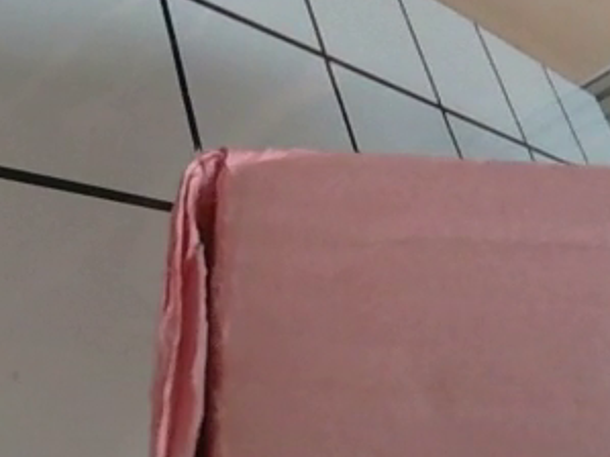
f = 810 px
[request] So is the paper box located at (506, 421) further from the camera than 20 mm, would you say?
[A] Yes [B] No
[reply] [A]
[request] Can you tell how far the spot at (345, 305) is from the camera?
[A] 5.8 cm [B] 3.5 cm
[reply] [A]
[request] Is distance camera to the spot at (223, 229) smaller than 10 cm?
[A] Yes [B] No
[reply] [A]
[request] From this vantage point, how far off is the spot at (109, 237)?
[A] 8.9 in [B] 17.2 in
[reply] [A]
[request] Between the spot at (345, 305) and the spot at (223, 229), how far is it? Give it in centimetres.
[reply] 1.1 cm
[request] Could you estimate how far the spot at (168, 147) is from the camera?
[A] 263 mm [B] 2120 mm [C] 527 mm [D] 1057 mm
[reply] [A]
